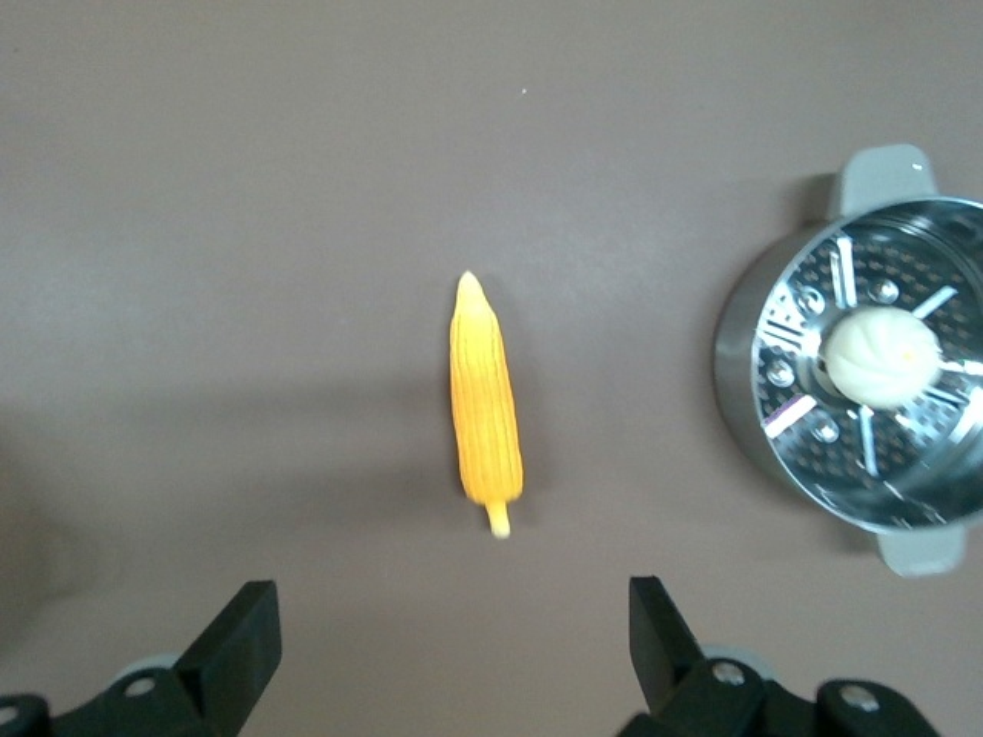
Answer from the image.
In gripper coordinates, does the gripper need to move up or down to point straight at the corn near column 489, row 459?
down
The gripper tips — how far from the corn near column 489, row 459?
roughly 0.290 m
